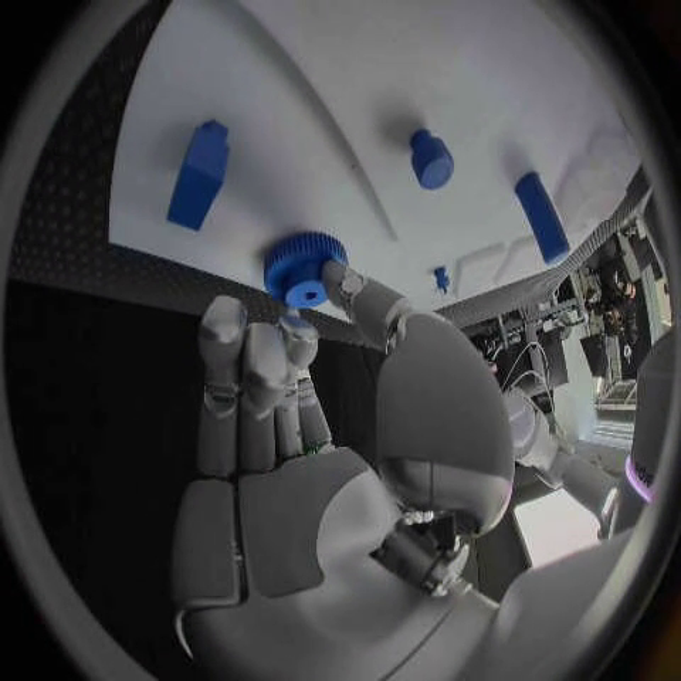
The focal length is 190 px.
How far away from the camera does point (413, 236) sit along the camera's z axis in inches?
4.22

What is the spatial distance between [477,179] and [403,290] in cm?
14.7

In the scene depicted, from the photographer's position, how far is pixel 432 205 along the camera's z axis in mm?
86

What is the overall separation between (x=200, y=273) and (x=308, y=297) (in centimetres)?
8.7

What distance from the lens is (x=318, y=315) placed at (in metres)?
0.257

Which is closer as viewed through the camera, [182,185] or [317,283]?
[182,185]

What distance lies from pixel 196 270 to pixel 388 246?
14.5cm

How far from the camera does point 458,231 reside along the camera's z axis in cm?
11.9

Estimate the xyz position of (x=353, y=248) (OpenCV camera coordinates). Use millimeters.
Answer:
(14, -53, 131)

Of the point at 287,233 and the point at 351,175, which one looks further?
the point at 287,233

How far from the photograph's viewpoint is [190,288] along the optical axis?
0.447ft

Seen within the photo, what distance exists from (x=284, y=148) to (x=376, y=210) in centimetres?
5.9

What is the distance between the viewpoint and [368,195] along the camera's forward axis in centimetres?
8.8

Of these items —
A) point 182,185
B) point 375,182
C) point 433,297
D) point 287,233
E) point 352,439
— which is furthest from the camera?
point 352,439

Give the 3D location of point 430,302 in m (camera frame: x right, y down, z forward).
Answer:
(0.149, -0.048, 0.276)

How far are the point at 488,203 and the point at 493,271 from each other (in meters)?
0.140

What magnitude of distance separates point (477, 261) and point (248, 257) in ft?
0.663

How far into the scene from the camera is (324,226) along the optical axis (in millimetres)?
106

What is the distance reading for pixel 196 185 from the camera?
40 mm

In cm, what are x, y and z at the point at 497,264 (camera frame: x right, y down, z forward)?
(18.5, -7.0, 16.6)

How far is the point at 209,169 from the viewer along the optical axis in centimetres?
4.0

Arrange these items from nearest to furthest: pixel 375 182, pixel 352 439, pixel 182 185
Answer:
pixel 182 185
pixel 375 182
pixel 352 439

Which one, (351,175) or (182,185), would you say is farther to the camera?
(351,175)
